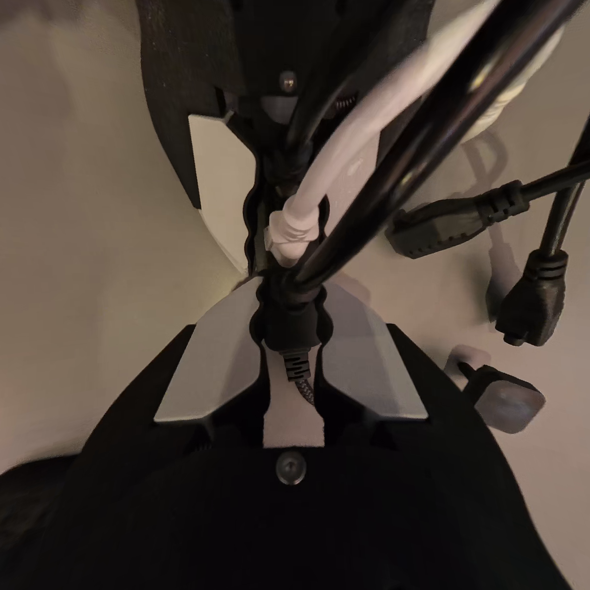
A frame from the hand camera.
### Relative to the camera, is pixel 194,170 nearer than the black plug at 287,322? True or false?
true

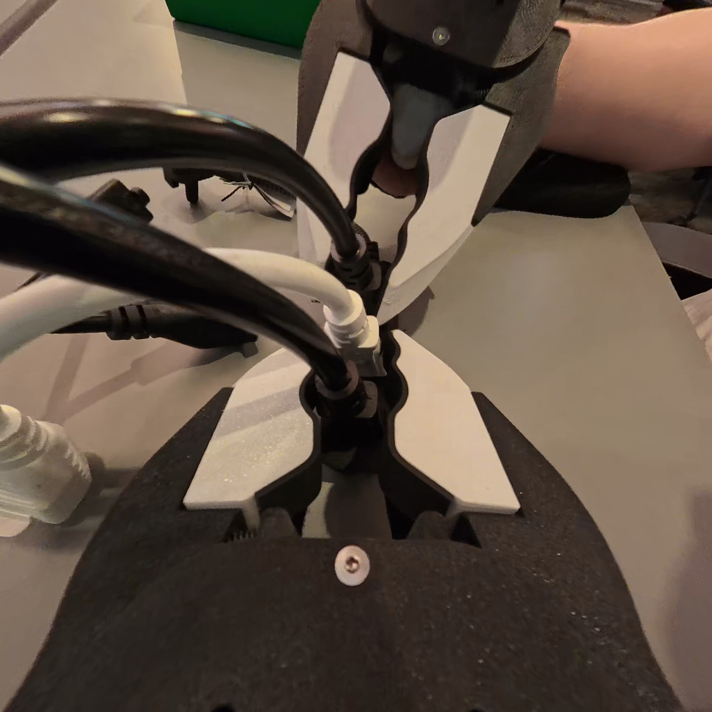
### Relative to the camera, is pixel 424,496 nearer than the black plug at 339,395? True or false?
true

